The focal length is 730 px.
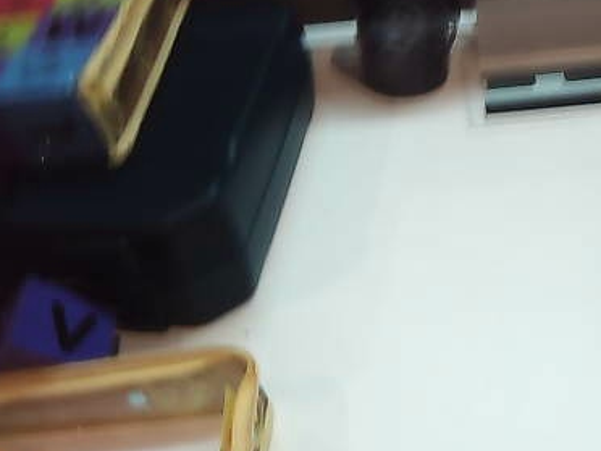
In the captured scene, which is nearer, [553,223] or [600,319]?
[600,319]

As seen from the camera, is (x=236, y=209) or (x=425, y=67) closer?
(x=236, y=209)

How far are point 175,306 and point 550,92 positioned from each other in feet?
1.15

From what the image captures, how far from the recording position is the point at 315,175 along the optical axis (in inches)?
22.43

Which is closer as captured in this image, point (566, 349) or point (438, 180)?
point (566, 349)

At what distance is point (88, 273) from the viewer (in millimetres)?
441

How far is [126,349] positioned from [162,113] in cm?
15.2

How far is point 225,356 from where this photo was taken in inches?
15.13

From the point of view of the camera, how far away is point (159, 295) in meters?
0.45

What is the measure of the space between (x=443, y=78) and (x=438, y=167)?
0.12 meters

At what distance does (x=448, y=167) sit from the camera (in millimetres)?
548

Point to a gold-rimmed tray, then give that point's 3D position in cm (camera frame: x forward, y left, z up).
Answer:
(239, 434), at (35.0, 2.9, -10.0)

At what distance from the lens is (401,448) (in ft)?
1.24

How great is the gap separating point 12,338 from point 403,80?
0.37 meters

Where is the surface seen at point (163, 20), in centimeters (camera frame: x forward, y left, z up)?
(55.1, 9.5, 14.4)

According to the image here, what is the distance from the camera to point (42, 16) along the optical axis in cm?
50.1

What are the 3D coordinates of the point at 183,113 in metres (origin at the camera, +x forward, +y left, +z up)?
(0.491, 0.074, 0.071)

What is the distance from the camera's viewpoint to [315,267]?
494 millimetres
